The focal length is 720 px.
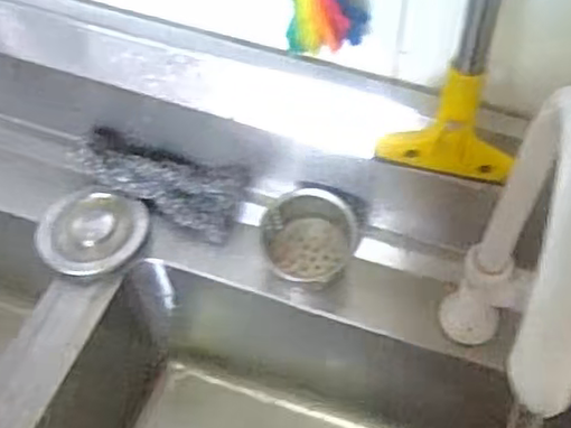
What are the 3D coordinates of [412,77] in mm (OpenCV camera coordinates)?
(91, -97, 503)

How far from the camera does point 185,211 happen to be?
60.4 centimetres

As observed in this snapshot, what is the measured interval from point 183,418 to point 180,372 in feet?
0.23

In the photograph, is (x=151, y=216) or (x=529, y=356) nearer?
(x=529, y=356)

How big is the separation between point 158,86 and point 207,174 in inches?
3.42

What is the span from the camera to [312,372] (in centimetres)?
67.7

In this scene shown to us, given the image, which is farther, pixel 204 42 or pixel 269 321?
pixel 269 321

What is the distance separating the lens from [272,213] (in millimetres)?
568

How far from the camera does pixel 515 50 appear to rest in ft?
1.46

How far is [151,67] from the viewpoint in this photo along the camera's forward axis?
1.839ft

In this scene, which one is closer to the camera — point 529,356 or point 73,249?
point 529,356

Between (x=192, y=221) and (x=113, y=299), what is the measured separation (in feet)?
0.28

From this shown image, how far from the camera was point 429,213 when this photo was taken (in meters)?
0.58

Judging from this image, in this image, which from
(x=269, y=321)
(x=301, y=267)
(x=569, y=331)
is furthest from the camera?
(x=269, y=321)

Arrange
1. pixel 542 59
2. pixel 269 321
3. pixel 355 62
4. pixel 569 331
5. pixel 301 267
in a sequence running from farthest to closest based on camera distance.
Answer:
1. pixel 269 321
2. pixel 301 267
3. pixel 355 62
4. pixel 542 59
5. pixel 569 331

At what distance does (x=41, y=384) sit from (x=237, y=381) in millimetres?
234

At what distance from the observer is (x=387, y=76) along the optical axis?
0.51 meters

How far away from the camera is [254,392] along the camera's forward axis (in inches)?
28.35

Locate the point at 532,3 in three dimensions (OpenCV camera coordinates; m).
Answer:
(0.150, -0.127, 0.416)

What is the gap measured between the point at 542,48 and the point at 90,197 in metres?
0.38

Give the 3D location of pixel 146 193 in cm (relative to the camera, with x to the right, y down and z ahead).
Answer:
(-11.6, -1.8, 61.4)

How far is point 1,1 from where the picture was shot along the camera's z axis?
1.869ft

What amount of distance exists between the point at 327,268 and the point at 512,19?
251 mm
